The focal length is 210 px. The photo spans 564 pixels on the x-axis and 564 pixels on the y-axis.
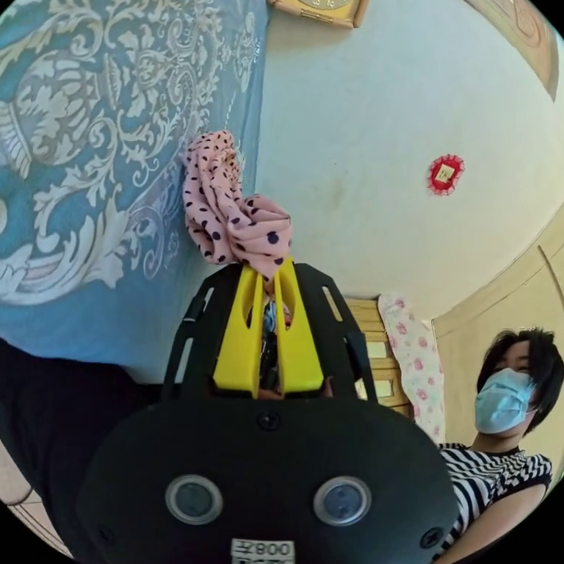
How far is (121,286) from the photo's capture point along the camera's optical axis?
0.140 metres

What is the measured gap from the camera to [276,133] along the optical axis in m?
0.768

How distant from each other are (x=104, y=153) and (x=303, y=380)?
0.577ft

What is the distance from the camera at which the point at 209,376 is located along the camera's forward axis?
0.064m

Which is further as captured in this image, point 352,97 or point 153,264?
point 352,97

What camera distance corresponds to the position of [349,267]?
5.369 ft

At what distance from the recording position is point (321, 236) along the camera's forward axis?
4.431 ft

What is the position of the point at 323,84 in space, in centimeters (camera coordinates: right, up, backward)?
(18.1, 77.1, -57.0)

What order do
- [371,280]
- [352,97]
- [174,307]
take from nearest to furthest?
[174,307]
[352,97]
[371,280]

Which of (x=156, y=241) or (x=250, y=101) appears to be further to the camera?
(x=250, y=101)

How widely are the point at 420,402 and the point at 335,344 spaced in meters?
2.192

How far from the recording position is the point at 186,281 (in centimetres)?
29.3

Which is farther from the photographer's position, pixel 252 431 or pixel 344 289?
pixel 344 289

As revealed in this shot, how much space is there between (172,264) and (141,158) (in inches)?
5.39

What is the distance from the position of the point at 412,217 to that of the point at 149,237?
1.423 metres

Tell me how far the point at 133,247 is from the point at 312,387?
181mm

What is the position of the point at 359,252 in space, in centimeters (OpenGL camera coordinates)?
(58.0, 21.4, -146.8)

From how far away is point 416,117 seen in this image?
2.050ft

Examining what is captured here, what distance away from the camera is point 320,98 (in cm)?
62.4

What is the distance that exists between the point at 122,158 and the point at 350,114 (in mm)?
938

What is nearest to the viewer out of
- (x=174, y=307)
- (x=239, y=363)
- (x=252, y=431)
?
(x=252, y=431)

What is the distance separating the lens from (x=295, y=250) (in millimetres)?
1445

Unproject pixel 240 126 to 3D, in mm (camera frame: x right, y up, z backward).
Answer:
(-110, 425, -457)
